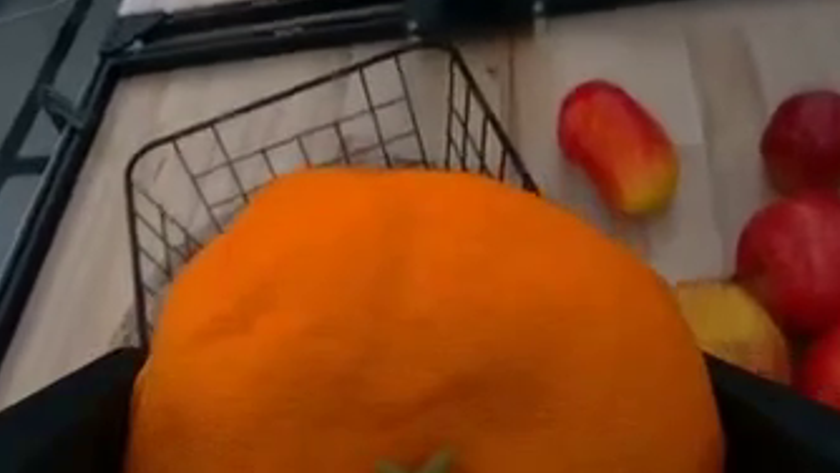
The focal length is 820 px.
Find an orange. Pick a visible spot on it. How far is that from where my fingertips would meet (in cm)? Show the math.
Where the fingertips would meet: at (415, 394), depth ~ 11.0 cm
Orange: at (416, 333), depth ~ 7.7 cm
Forward = object depth - fingertip depth = 7.7 - 11.0 = -3.3 cm
Right of the fingertips ~ -0.3 cm
Down from the fingertips ~ -1.1 cm
Total distance = sqrt(forward**2 + right**2 + down**2) = sqrt((-3.3)**2 + (-0.3)**2 + (-1.1)**2) = 3.5 cm
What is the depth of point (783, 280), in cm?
44.1
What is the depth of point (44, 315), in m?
0.649
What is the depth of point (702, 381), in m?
0.084
